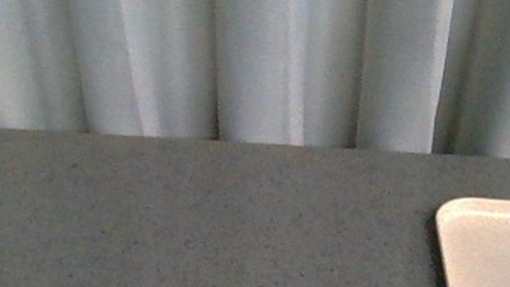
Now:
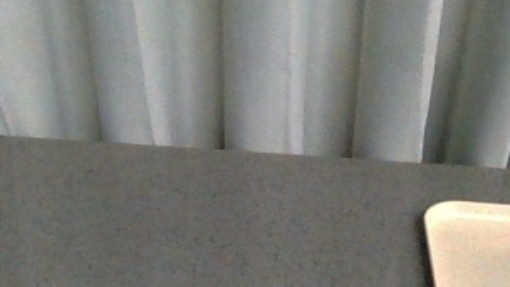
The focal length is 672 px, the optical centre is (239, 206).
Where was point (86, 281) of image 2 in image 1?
out of view
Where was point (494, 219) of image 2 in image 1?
out of view
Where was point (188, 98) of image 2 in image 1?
[179, 85]
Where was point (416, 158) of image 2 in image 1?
[426, 148]
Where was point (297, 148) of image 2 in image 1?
[297, 137]
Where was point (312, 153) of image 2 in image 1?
[313, 143]
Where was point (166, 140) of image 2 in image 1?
[156, 128]
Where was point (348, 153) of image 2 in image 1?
[351, 142]
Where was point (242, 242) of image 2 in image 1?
[237, 245]
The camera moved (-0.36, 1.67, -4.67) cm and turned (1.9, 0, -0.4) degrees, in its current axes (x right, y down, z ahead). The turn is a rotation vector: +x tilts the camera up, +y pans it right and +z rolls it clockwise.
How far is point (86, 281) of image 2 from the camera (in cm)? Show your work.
In image 1: out of view, so can't triangulate
Estimated depth ≈ 49.9 cm
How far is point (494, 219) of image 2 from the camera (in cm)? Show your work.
In image 1: out of view, so can't triangulate
Estimated depth ≈ 57.3 cm
